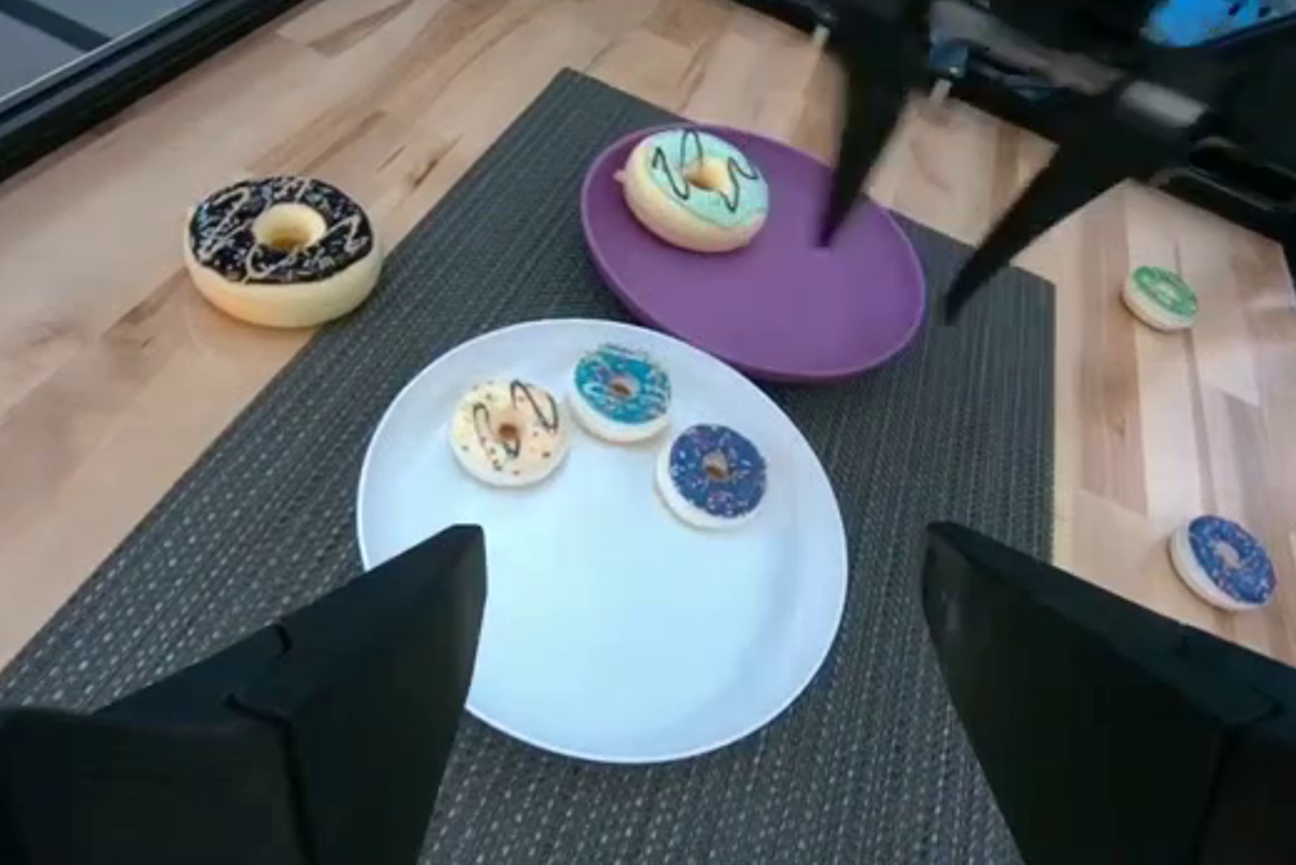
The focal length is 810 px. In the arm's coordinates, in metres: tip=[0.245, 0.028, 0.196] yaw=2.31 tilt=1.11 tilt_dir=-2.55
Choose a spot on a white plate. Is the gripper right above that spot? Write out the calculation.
White plate: at (579, 619)
Spot straight below the gripper: below the image
Error right in the image ~ 0.019 m
Error up in the image ~ 0.094 m
Image right, in the arm's axes = (cos(yaw), sin(yaw)) = (cos(2.31), sin(2.31)) = (-0.674, 0.739)
Image up, in the arm's axes = (-sin(yaw), cos(yaw)) = (-0.739, -0.674)
Move = error right * image right + error up * image up = 0.019 * (-0.674, 0.739) + 0.094 * (-0.739, -0.674) = (-0.082, -0.049) m
Goal = tip + move = (0.245, 0.028) + (-0.082, -0.049) = (0.163, -0.021) m
Distance to move = sqrt((-0.082)**2 + (-0.049)**2) = 0.096 m
Lined up (within 0.02 m)? 0.096 >= 0.02, so no
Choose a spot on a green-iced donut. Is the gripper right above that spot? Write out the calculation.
Green-iced donut: at (696, 185)
Spot straight below the gripper: below the image
Error right in the image ~ 0.062 m
Error up in the image ~ 0.337 m
Image right, in the arm's axes = (cos(yaw), sin(yaw)) = (cos(2.31), sin(2.31)) = (-0.674, 0.739)
Image up, in the arm's axes = (-sin(yaw), cos(yaw)) = (-0.739, -0.674)
Move = error right * image right + error up * image up = 0.062 * (-0.674, 0.739) + 0.337 * (-0.739, -0.674) = (-0.291, -0.181) m
Goal = tip + move = (0.245, 0.028) + (-0.291, -0.181) = (-0.046, -0.153) m
Distance to move = sqrt((-0.291)**2 + (-0.181)**2) = 0.343 m
Lined up (within 0.02 m)? 0.343 >= 0.02, so no
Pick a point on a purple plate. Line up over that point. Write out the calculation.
Purple plate: at (833, 317)
Spot straight below the gripper: below the image
Error right in the image ~ 0.150 m
Error up in the image ~ 0.286 m
Image right, in the arm's axes = (cos(yaw), sin(yaw)) = (cos(2.31), sin(2.31)) = (-0.674, 0.739)
Image up, in the arm's axes = (-sin(yaw), cos(yaw)) = (-0.739, -0.674)
Move = error right * image right + error up * image up = 0.150 * (-0.674, 0.739) + 0.286 * (-0.739, -0.674) = (-0.312, -0.082) m
Goal = tip + move = (0.245, 0.028) + (-0.312, -0.082) = (-0.067, -0.054) m
Distance to move = sqrt((-0.312)**2 + (-0.082)**2) = 0.323 m
Already lined up (within 0.02 m)? 0.323 >= 0.02, so no
